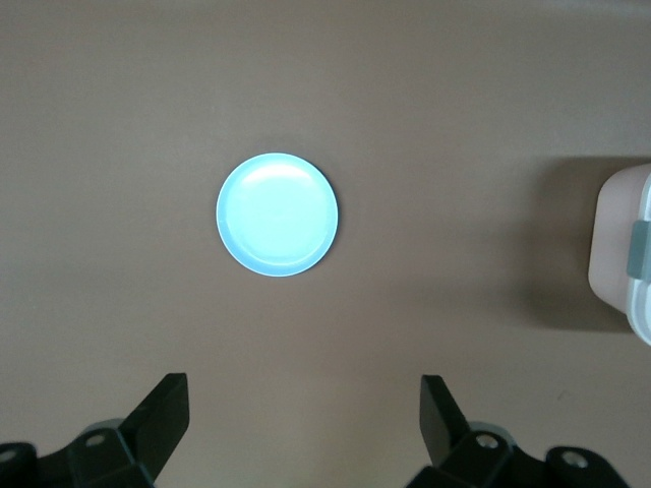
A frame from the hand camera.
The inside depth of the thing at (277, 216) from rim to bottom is 0.011 m.
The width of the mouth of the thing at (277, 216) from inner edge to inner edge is 0.171 m.
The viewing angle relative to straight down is 10°.
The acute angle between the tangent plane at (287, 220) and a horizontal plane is 1°.
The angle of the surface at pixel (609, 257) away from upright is 7°.
